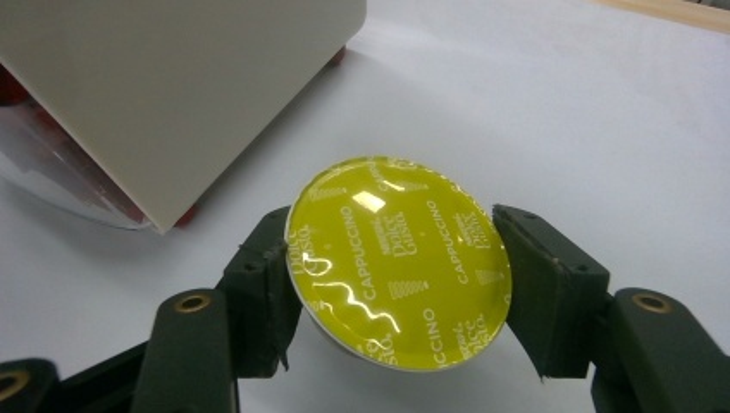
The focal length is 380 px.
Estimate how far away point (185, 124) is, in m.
0.126
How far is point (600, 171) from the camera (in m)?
0.177
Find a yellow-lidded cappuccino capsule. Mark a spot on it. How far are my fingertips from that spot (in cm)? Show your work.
Where the fingertips would meet: pixel (394, 228), depth ~ 11.2 cm
Yellow-lidded cappuccino capsule: pixel (396, 255), depth ~ 8.7 cm
Forward = object depth - fingertip depth = 8.7 - 11.2 = -2.5 cm
Right of the fingertips ~ -0.1 cm
Down from the fingertips ~ 0.5 cm
Total distance = sqrt(forward**2 + right**2 + down**2) = sqrt((-2.5)**2 + (-0.1)**2 + 0.5**2) = 2.6 cm
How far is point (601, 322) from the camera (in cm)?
6.9
